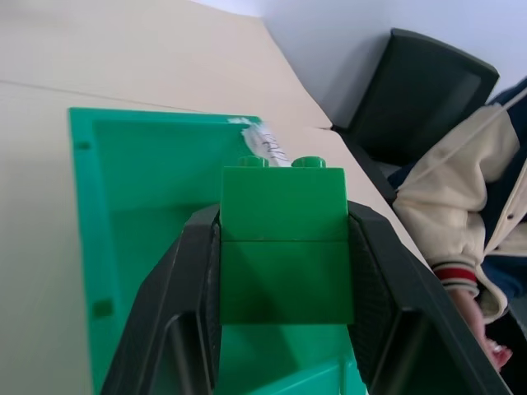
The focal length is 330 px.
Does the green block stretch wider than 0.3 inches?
yes

